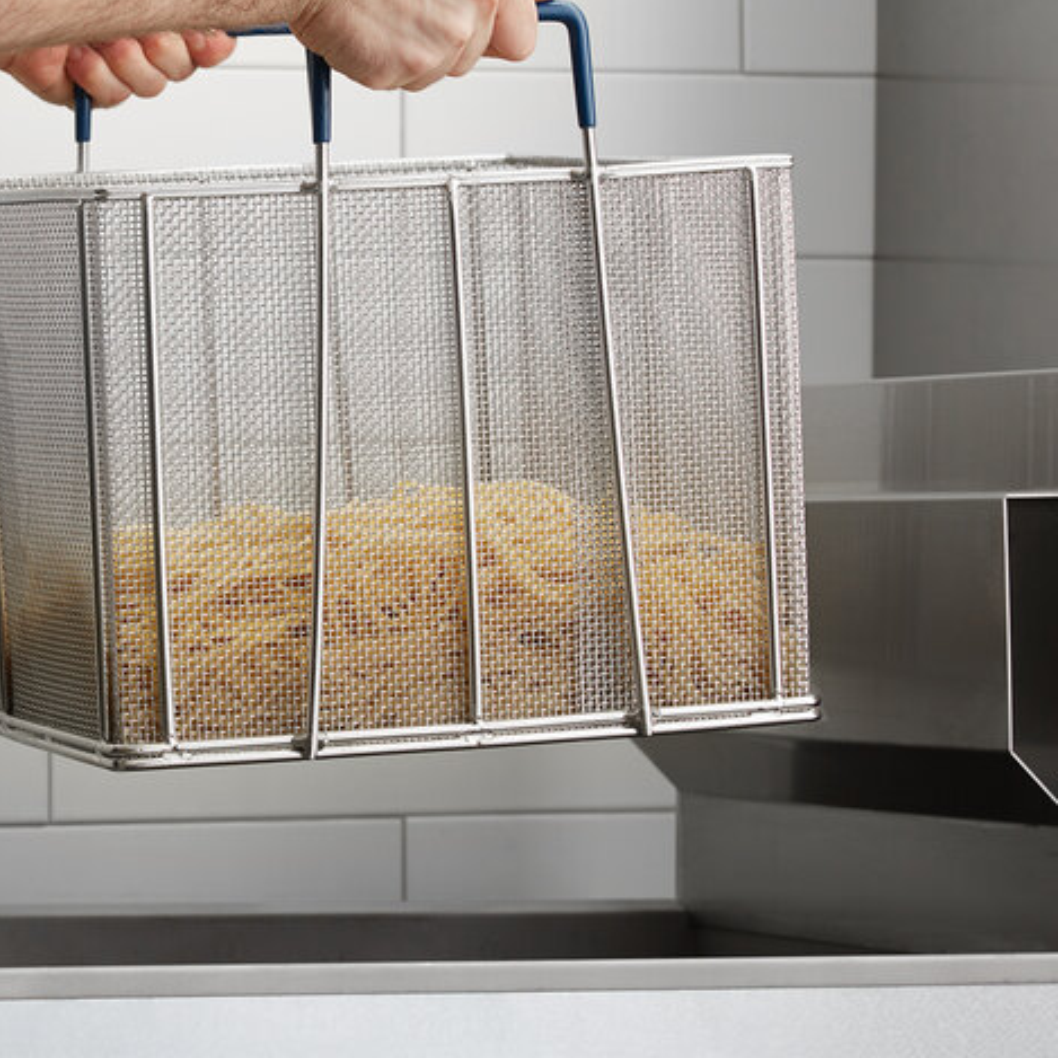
Input: Does the basket frame lie farther from the camera than the surface at (824, 461)?
[A] Yes
[B] No
Output: B
Input: At what distance from the camera does the cooked pasta appear?
[A] 1067 mm
[B] 2014 mm
Output: A
Input: I need to know if the mesh pasta basket at (355, 450) is closer than 3000 mm to the camera.
[A] No
[B] Yes
Output: B
Input: Tell me the distance between the camera and the surface at (68, 213).
[A] 607 mm
[B] 1073 mm
[C] 343 mm
Output: B
